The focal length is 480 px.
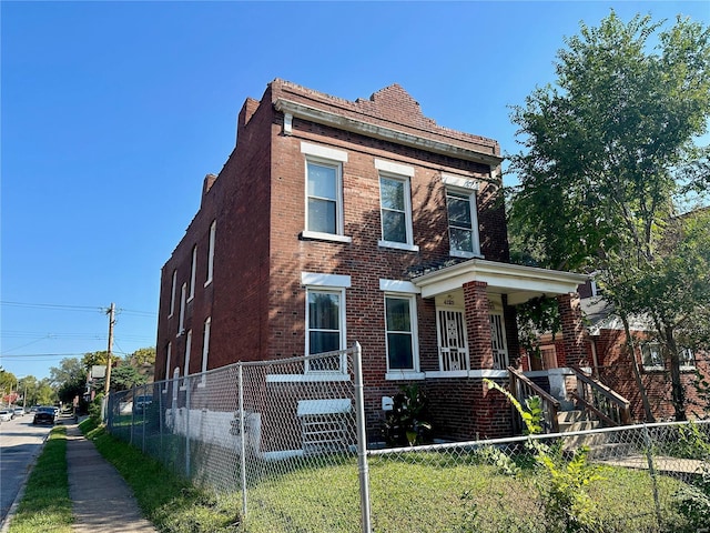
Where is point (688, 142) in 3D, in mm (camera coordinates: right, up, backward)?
(8064, 2992, -11500)

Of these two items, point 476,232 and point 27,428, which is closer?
point 476,232

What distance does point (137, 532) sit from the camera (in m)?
6.38

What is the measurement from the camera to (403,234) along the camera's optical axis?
41.5ft

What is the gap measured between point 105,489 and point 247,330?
14.0 feet

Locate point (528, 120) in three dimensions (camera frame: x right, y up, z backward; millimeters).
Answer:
(4744, 3987, -12992)

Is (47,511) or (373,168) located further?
(373,168)

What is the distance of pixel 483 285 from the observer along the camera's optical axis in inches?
409

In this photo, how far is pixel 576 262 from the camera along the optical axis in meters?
13.4

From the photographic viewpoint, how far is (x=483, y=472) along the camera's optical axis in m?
6.84

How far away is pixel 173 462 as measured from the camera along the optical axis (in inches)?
372

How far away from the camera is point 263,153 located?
11.8 m

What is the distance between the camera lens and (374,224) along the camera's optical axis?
12.1 metres

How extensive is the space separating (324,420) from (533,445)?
5.86 meters

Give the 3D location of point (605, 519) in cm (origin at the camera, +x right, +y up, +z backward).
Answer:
(251, -253, -476)

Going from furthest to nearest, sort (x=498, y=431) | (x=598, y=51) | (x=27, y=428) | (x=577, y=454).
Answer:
(x=27, y=428)
(x=598, y=51)
(x=498, y=431)
(x=577, y=454)

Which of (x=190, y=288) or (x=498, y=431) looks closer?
(x=498, y=431)

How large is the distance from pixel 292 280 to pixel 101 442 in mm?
13798

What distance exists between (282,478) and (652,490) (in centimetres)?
420

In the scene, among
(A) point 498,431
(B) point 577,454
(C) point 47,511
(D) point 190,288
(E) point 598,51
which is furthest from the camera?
(D) point 190,288

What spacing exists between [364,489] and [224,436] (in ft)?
15.8

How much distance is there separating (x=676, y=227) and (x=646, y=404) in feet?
17.2

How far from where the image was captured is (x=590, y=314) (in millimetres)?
18562
